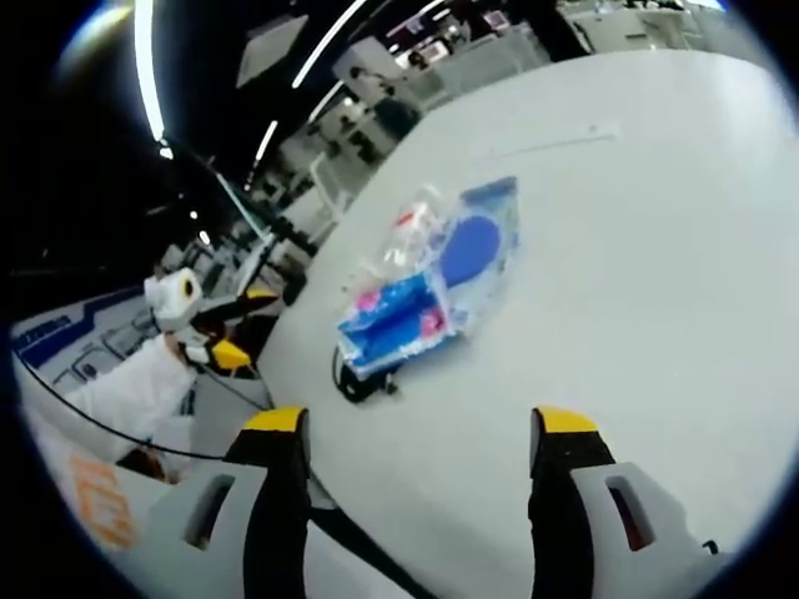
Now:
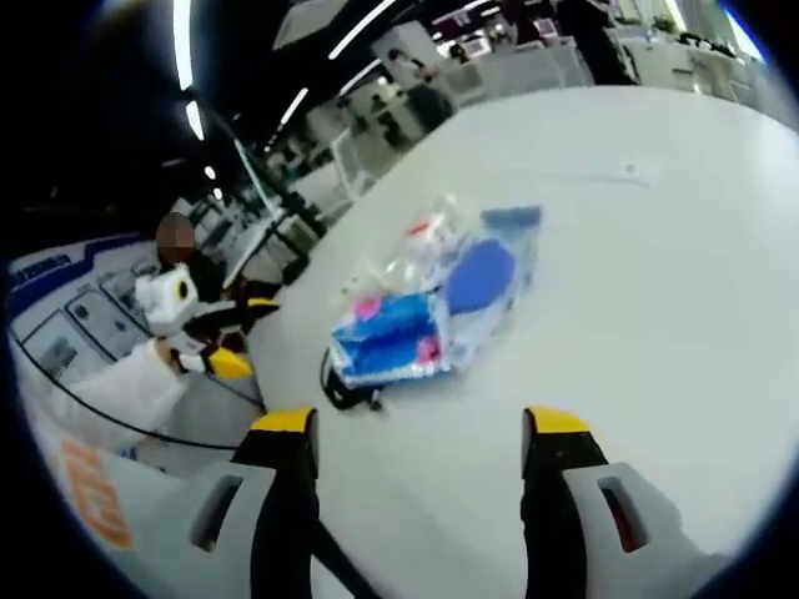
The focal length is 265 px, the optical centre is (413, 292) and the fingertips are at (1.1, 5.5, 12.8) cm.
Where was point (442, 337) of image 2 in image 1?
[444, 306]
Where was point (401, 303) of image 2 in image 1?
[399, 285]
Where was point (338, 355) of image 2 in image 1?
[347, 347]
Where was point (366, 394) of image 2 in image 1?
[379, 381]
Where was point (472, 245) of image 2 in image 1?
[457, 224]
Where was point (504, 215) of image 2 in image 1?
[483, 190]
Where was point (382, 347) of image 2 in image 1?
[388, 329]
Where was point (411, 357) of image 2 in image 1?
[417, 332]
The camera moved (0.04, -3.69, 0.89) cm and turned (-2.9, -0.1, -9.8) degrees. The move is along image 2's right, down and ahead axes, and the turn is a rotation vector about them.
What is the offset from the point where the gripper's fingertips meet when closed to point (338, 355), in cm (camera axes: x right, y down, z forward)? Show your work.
Match in image 1: (347, 347)
Lens distortion: small
Corrected for the turn = (347, 347) rotated by (2.9, 0.1, 9.8) degrees = (341, 321)
Disparity in y = 321 - 355 = -34 px
Pixels from centre = 321 - 292 = 29 px
Depth = (focal length * move down - pixels from centre * move ahead) / disparity = (265 * (-3.69) - 29 * 0.89) / (-34) = (-977.85 - 25.81) / (-34) = -1003.66 / (-34) = 29.5 cm
Right of the camera: about -8.7 cm
Down from the camera: about 7.3 cm
Offset = (right, down, depth) - fingertips = (-8.7, 7.3, 29.5) - (1.1, 5.5, 12.8) = (-9.8, 1.8, 16.7) cm
Is that point where the fingertips would close? no
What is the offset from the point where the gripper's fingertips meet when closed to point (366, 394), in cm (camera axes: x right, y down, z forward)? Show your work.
Match in image 1: (379, 381)
Lens distortion: too large to triangulate
Estimated depth: about 26.6 cm
Right of the camera: about -5.1 cm
Down from the camera: about 11.0 cm
Offset = (right, down, depth) - fingertips = (-5.1, 11.0, 26.6) - (1.1, 5.5, 12.8) = (-6.2, 5.5, 13.8) cm
Is that point where the fingertips would close? no
